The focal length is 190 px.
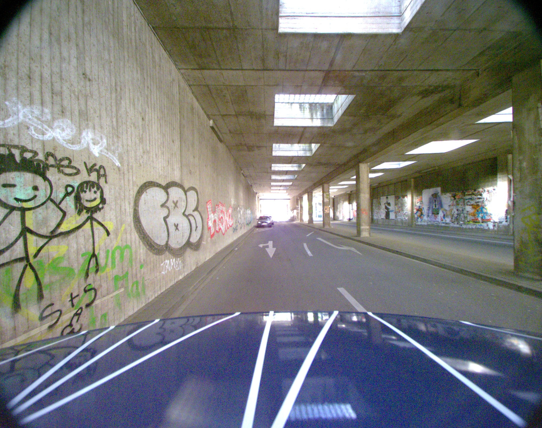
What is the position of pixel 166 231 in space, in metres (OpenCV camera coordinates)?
(-2.17, 0.31, 3.90)

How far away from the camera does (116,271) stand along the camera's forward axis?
8.57ft

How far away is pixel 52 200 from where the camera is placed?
6.11 feet

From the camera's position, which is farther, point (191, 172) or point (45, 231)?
point (191, 172)

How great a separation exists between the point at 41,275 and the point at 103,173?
1.31 m

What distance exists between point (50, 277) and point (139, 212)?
1.43 metres

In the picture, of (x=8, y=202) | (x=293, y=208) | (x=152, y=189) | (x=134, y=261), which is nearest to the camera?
(x=8, y=202)

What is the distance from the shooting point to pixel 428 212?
16.0 metres

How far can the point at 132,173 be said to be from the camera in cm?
300

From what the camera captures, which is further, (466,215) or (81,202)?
(466,215)

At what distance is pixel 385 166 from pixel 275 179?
9.32m

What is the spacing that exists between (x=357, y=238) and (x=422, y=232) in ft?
27.7

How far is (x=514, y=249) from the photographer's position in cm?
387

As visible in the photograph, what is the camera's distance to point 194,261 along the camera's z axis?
5256 millimetres

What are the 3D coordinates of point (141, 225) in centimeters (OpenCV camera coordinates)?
(-215, 15, 314)

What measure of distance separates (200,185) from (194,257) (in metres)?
2.18

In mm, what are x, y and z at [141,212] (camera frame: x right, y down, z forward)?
(-2160, -56, 3146)

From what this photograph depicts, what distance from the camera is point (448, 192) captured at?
14182 mm

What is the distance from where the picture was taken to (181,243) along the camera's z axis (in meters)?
4.54

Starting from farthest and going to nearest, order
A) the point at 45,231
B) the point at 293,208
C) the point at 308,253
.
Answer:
1. the point at 293,208
2. the point at 308,253
3. the point at 45,231

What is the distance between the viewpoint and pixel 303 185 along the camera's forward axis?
21.8m

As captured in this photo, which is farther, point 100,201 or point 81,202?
point 100,201

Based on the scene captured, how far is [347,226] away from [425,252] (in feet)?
49.3
